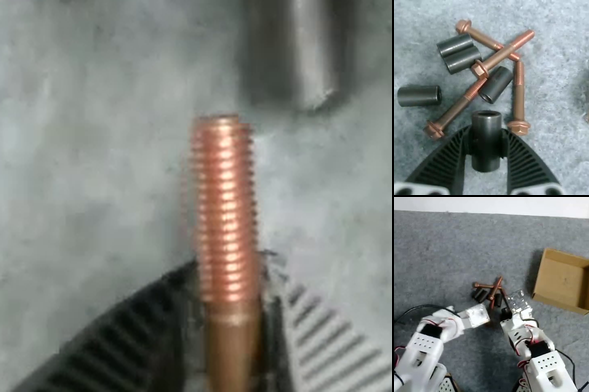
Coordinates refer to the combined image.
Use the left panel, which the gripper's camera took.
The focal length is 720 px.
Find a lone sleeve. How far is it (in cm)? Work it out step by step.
Location: (290, 12)
Endpoints: (241, 11), (350, 9)
Apparent size = sqrt((350 - 241)^2 + (11 - 9)^2) = 109 px
Physical size: about 1.9 cm
Distance from the camera = focal length * physical size / apparent size = 720 * 1.9 / 109 = 12.6 cm
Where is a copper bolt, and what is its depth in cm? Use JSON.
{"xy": [225, 191], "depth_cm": 11.3}
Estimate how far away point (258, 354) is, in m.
0.117
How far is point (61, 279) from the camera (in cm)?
16.4
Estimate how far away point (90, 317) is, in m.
0.162
